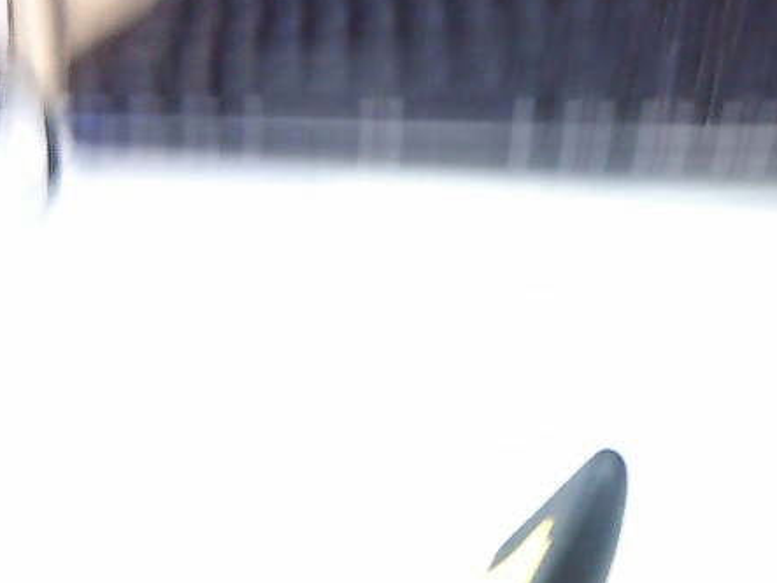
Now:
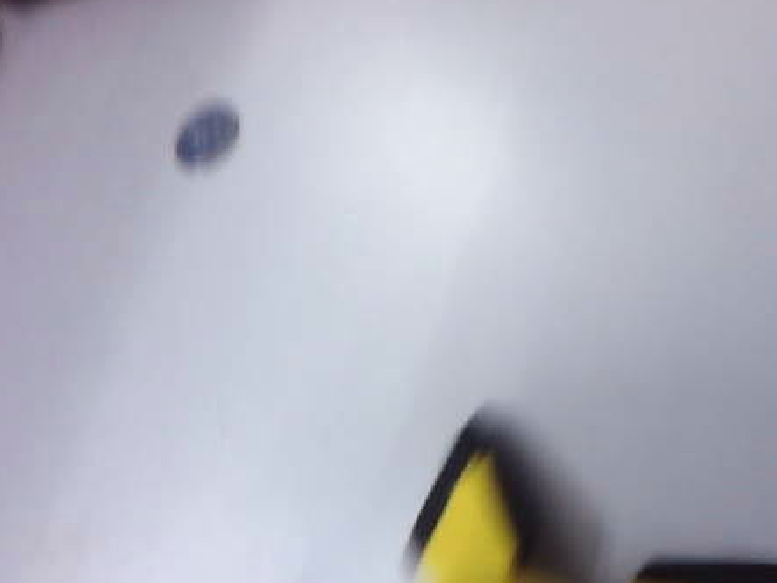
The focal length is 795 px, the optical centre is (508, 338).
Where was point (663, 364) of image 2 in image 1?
hidden
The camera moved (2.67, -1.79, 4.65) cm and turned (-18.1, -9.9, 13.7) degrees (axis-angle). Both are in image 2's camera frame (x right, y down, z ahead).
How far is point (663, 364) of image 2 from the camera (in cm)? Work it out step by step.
Match in image 1: hidden, so can't triangulate
Depth by eye: about 13.4 cm
